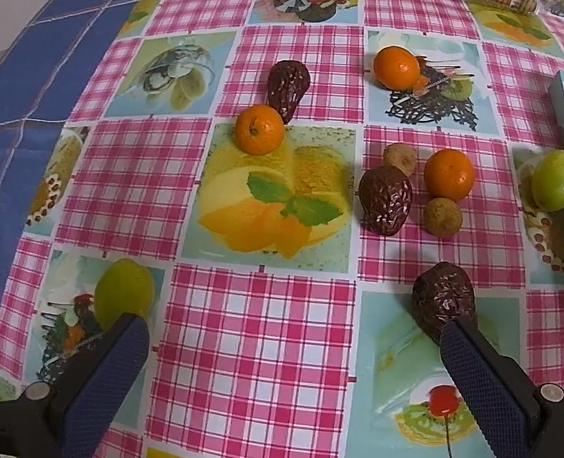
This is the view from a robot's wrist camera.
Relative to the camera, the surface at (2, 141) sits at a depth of 0.31m.
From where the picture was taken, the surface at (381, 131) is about 0.26m away.
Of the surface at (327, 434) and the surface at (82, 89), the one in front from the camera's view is the surface at (327, 434).
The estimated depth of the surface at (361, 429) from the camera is 0.18m.
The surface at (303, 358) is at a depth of 0.20m.
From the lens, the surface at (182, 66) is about 0.31m away.
